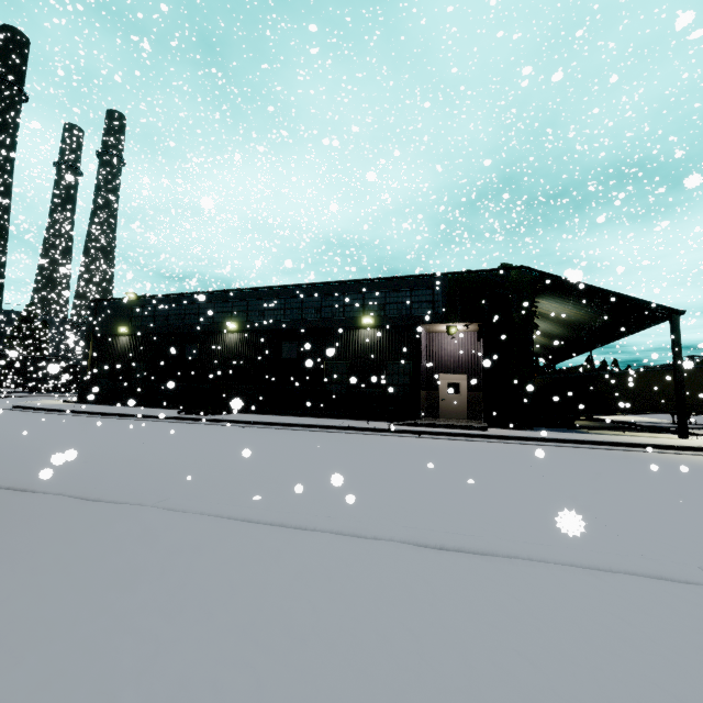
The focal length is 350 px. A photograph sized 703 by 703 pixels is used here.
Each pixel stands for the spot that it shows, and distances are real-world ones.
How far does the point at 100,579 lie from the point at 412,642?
89.1 inches

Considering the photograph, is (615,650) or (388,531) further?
(388,531)

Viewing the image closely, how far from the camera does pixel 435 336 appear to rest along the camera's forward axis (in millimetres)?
20359

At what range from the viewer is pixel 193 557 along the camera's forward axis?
2941 millimetres

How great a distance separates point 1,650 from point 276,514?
2.31 meters

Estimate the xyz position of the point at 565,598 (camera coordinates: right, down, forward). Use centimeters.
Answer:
(153, 176, 251)

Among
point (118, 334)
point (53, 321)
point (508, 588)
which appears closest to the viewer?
point (508, 588)

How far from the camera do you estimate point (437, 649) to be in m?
1.97

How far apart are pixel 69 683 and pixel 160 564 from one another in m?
1.19

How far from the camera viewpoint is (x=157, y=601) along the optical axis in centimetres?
233

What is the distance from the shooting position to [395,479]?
708 cm

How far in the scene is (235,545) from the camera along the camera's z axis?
3.21 metres

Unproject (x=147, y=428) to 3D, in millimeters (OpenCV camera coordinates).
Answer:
(-8333, 3167, 14375)

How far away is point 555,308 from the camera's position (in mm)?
20688

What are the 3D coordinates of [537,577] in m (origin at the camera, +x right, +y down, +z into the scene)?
(1.49, 1.80, 2.81)

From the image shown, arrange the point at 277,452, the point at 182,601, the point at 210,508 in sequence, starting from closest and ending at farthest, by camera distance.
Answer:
the point at 182,601
the point at 210,508
the point at 277,452

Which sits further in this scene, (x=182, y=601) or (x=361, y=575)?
(x=361, y=575)

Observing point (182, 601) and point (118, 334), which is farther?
point (118, 334)

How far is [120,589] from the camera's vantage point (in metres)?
2.45

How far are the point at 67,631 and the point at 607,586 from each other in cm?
369

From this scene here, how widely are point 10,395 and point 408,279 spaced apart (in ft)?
148

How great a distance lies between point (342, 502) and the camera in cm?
547

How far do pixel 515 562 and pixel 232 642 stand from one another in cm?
236
